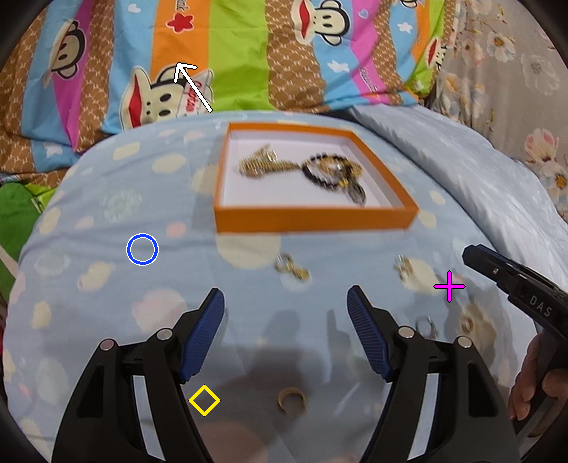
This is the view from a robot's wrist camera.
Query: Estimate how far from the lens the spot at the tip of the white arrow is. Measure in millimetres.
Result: approx. 331mm
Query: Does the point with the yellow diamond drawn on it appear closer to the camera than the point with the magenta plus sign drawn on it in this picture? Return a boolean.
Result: true
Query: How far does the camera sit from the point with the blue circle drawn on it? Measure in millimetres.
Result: approx. 165mm
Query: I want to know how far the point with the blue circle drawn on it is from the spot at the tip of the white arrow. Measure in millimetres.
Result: approx. 427mm
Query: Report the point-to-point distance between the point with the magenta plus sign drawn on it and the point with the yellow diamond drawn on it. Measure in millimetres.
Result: approx. 239mm
